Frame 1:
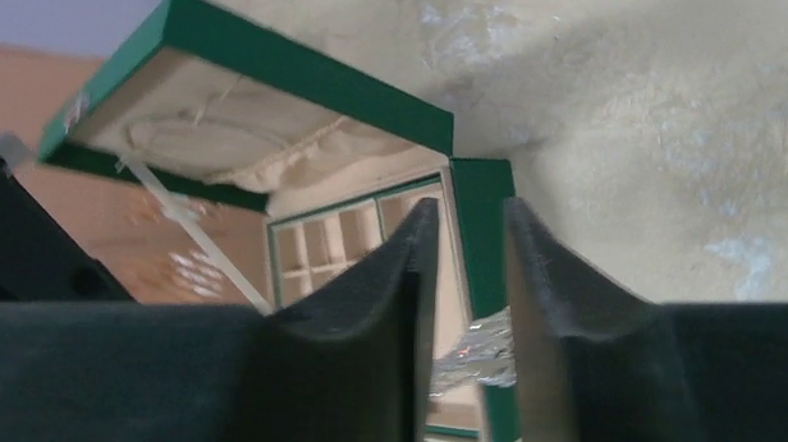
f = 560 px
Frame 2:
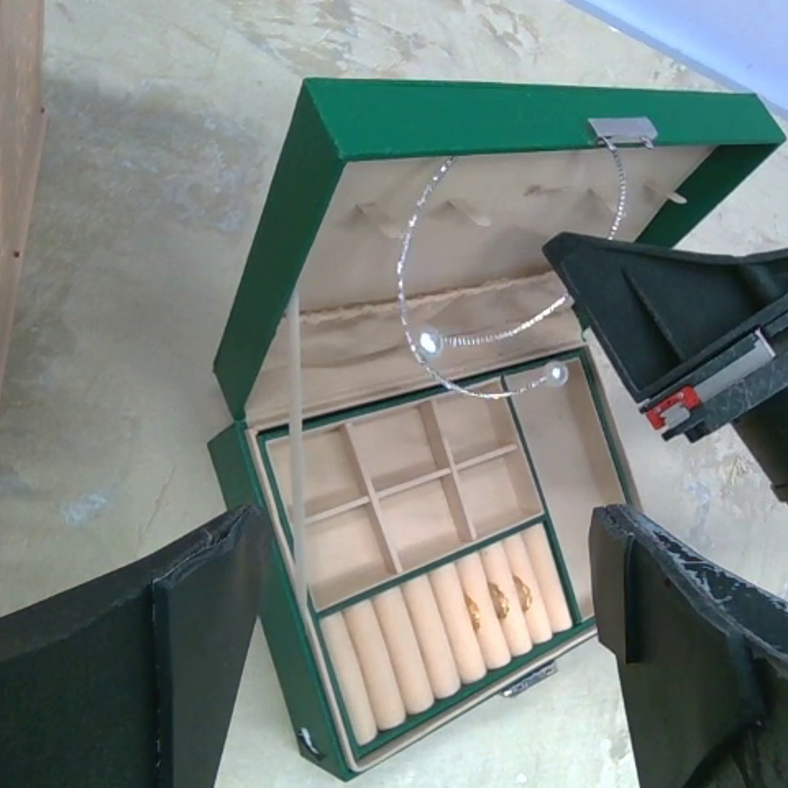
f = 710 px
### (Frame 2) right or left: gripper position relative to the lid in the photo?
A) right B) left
B)

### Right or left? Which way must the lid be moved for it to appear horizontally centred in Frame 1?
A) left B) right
B)

